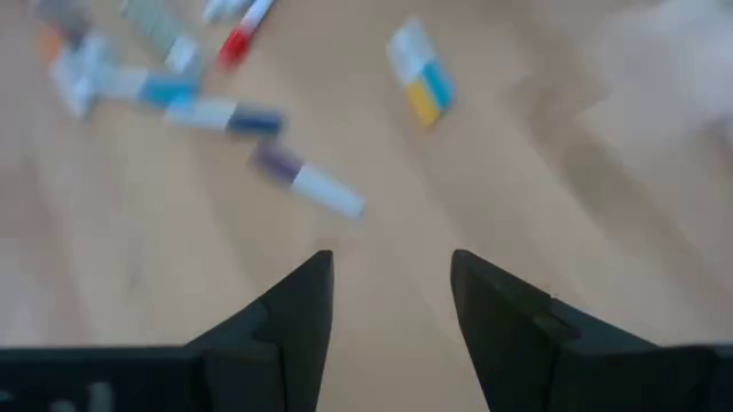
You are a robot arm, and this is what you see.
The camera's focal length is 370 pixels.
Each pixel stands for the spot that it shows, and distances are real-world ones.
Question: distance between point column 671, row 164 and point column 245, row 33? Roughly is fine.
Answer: They're about 0.35 meters apart.

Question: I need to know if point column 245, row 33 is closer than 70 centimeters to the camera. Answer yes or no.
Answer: Yes.

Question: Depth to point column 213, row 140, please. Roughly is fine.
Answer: About 0.27 meters.

